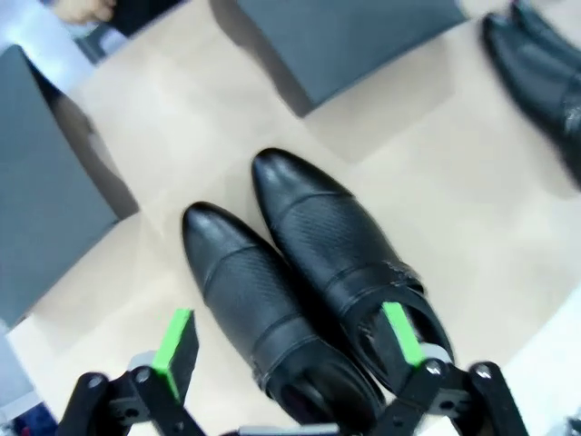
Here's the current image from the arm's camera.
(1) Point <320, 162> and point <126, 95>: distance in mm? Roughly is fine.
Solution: 238 mm.
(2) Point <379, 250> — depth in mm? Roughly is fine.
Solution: 257 mm.
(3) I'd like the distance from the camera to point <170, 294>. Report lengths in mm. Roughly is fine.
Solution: 319 mm.
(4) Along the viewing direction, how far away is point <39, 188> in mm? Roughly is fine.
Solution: 244 mm.
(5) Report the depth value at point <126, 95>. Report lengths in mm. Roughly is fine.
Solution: 333 mm.
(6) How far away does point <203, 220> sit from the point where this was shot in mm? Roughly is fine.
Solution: 283 mm.
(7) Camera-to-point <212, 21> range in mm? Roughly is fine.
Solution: 336 mm.
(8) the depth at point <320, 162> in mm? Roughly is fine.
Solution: 323 mm.
